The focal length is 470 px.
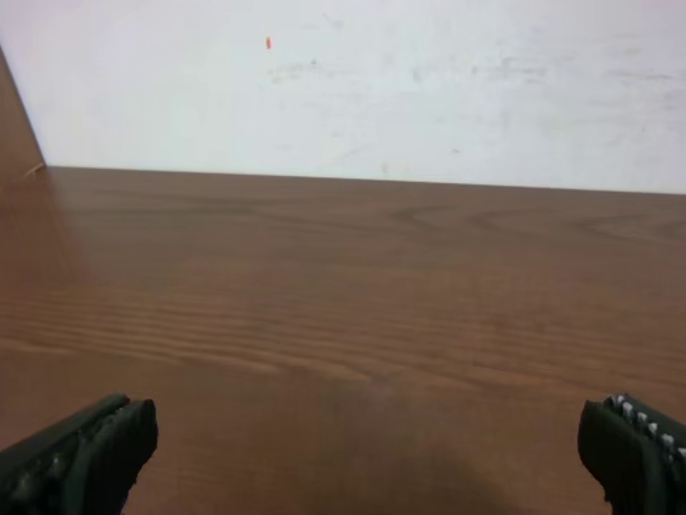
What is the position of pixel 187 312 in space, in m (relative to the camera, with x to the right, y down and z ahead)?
(-0.128, 0.046, 0.394)

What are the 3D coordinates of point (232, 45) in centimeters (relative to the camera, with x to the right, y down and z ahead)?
(-13.2, -25.6, 56.6)

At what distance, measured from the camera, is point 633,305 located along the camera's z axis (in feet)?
1.24

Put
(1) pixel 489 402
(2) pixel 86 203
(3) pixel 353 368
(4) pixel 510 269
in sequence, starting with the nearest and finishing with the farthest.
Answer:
(1) pixel 489 402, (3) pixel 353 368, (4) pixel 510 269, (2) pixel 86 203

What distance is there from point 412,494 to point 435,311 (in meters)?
0.16

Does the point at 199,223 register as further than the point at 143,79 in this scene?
No

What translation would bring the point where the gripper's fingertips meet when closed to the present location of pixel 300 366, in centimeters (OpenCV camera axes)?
(-3.5, 4.5, 24.1)

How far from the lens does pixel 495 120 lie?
554 millimetres

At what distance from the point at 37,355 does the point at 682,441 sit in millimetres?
404

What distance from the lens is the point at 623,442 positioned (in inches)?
3.25

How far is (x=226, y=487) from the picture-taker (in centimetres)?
26.0

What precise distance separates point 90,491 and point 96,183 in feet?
2.08

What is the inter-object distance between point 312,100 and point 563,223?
33.4 cm

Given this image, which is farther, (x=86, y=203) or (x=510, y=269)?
(x=86, y=203)

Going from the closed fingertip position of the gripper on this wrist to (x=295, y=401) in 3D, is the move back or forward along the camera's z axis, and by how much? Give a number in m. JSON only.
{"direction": "forward", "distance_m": 0.215}

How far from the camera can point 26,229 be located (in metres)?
0.53

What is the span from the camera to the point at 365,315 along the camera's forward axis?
1.254ft

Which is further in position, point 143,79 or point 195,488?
point 143,79

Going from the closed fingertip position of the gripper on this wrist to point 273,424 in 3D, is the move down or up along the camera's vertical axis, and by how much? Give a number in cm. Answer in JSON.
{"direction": "down", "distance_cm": 7.1}

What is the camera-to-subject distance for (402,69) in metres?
0.54

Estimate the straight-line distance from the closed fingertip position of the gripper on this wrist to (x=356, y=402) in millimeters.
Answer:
220

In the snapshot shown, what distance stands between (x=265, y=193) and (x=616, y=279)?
405 mm

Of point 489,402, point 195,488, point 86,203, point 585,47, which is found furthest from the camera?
point 86,203

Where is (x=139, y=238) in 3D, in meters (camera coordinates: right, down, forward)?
(-0.215, -0.021, 0.505)

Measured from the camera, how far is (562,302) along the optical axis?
385 millimetres

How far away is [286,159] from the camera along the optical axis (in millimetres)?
626

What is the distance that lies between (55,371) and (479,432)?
0.975ft
